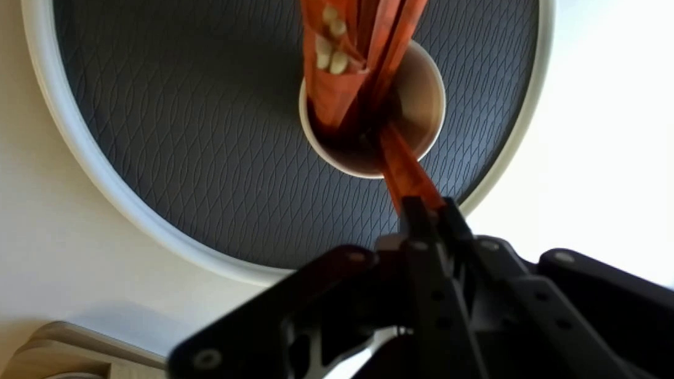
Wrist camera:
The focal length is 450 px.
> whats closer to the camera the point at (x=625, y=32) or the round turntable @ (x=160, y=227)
The round turntable @ (x=160, y=227)
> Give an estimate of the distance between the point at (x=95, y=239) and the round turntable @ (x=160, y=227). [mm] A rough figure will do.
58 millimeters
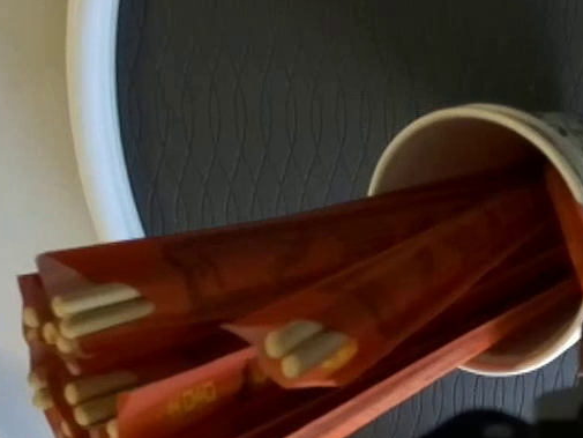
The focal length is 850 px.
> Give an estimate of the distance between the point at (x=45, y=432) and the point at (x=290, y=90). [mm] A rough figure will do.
203 millimeters
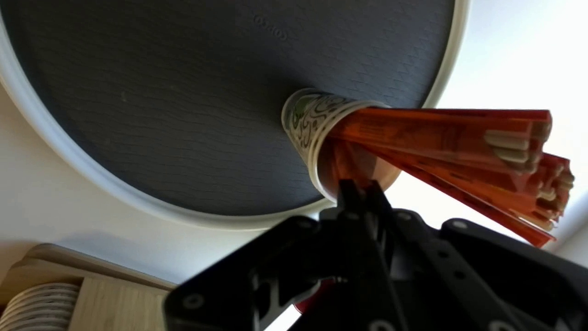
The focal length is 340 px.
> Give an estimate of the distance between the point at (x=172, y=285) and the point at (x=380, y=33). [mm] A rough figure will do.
387 millimeters
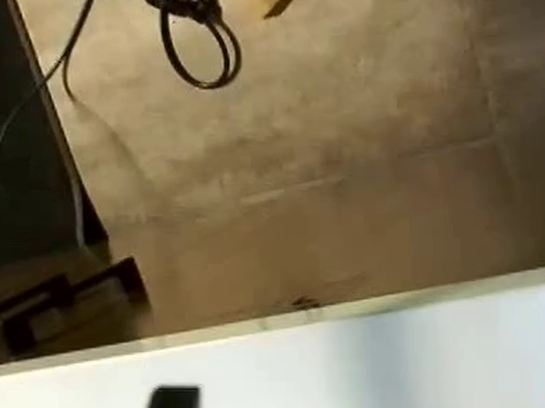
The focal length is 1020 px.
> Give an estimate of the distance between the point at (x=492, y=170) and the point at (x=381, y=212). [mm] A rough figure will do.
188 millimeters
